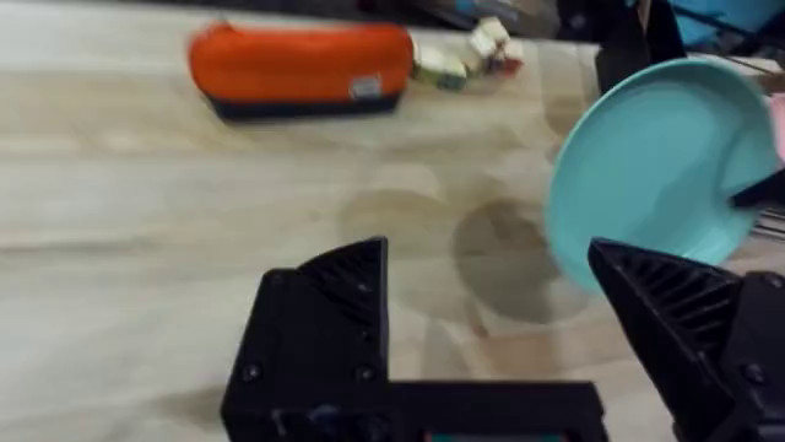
### What depth would a depth sensor at the camera report for the orange pouch at (301, 68)?
About 17.4 in

### What depth would a depth sensor at the camera report for the plate at (661, 160)?
About 13.0 in

### is the orange pouch at (301, 68) thinner than 8.4 in across
Yes

### The orange pouch at (301, 68) — how long is it?
About 9.1 in

